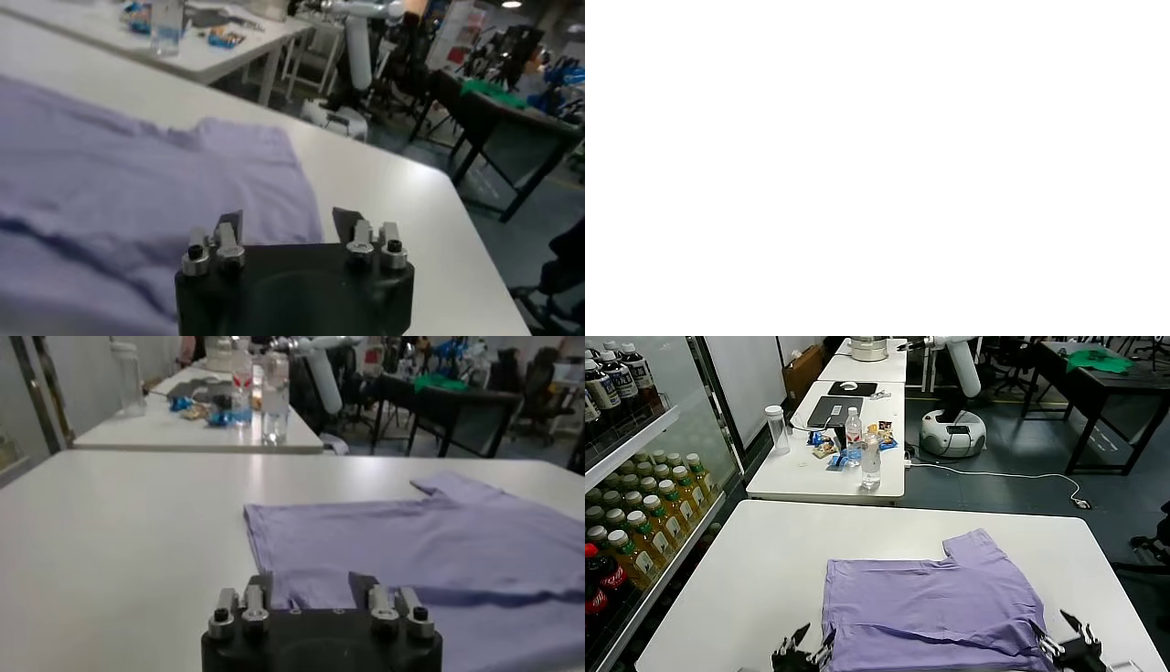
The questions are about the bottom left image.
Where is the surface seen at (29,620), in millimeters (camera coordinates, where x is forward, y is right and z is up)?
(283, -254, -108)

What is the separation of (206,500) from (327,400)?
1897 millimetres

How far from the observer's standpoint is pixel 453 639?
27.5 cm

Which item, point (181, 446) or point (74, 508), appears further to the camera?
point (181, 446)

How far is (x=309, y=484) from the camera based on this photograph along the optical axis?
0.576 m

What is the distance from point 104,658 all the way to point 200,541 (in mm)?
172

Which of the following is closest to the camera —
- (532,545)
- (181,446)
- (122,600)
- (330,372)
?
(122,600)

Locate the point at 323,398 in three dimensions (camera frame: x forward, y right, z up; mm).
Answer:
(2181, 209, 788)

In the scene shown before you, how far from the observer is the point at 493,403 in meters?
2.022

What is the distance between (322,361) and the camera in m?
2.019

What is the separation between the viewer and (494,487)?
0.613 meters

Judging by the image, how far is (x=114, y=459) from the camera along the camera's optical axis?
61.1 centimetres

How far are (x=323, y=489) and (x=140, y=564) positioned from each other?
33.0 centimetres

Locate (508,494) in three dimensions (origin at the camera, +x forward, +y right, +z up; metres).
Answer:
(0.583, 0.418, 0.024)

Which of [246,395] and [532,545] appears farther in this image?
[246,395]

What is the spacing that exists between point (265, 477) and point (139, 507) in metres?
0.231

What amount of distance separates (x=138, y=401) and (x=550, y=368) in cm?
423.3

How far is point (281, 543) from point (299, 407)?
232.6 cm

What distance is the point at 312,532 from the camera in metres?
0.422

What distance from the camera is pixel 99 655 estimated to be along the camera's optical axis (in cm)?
25.8

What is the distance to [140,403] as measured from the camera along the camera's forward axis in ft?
2.991

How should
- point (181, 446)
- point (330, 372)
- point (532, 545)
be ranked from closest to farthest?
point (532, 545), point (181, 446), point (330, 372)

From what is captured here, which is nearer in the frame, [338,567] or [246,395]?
[338,567]
